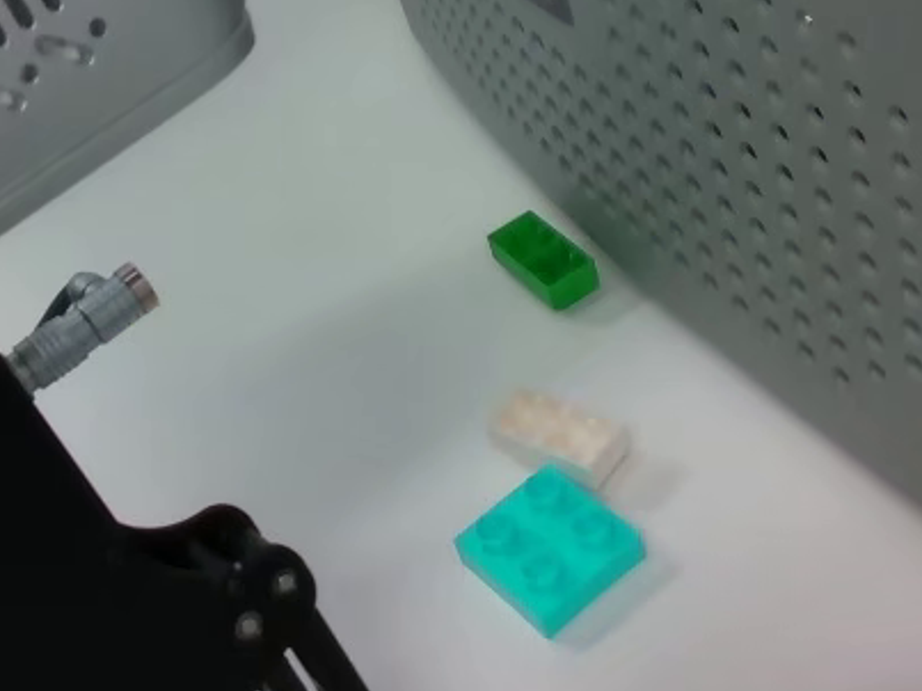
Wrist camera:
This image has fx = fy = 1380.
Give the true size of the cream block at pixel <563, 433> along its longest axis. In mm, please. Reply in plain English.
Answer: Estimated 35 mm.
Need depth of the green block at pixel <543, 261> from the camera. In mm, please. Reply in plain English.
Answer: The green block at pixel <543, 261> sits about 389 mm away.
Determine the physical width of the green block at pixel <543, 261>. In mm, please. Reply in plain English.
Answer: Around 18 mm across.
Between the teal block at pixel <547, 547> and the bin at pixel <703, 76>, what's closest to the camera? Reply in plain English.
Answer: The bin is closer.
